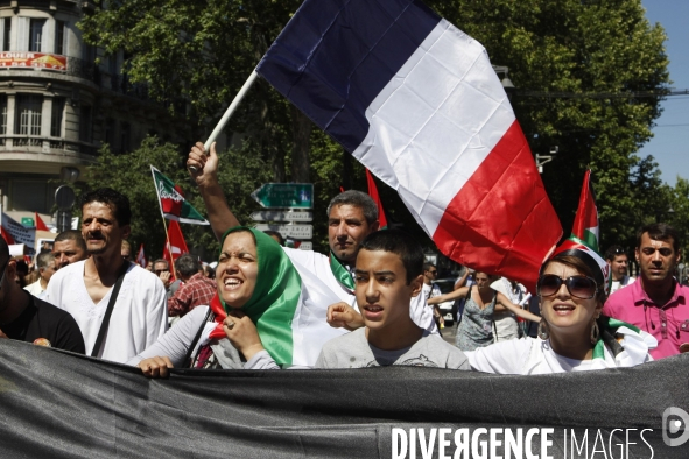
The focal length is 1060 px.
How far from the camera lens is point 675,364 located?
3.77m

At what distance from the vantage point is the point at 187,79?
81.3 feet

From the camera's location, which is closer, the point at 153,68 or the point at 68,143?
the point at 153,68

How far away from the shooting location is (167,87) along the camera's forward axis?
24.6 m

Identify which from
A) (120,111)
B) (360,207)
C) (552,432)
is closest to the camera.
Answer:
(552,432)

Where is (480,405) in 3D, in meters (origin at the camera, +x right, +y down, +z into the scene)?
(0.48, 0.63, 3.76)

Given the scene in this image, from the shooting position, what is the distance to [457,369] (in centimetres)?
381

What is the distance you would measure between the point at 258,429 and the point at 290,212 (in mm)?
12154

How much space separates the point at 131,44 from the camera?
2413 cm

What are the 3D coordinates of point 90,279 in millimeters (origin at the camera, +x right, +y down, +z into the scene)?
(-1262, 246, 5254)

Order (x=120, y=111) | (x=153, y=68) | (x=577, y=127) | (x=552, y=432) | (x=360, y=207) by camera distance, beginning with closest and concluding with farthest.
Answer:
(x=552, y=432) < (x=360, y=207) < (x=153, y=68) < (x=577, y=127) < (x=120, y=111)

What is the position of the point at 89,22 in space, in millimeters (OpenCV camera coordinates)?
(-6501, -5269, 26947)

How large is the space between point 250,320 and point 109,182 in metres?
33.4

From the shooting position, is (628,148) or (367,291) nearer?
(367,291)

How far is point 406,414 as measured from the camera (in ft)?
12.4

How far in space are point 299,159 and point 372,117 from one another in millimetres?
19469

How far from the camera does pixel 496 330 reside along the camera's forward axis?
10.7 metres

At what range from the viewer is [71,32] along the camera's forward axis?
41733 mm

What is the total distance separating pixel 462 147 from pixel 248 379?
232 cm

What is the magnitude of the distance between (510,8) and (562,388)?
28.9m

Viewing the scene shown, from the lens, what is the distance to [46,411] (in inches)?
150

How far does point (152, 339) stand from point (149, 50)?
20013mm

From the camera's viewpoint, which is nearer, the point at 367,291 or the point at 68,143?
the point at 367,291
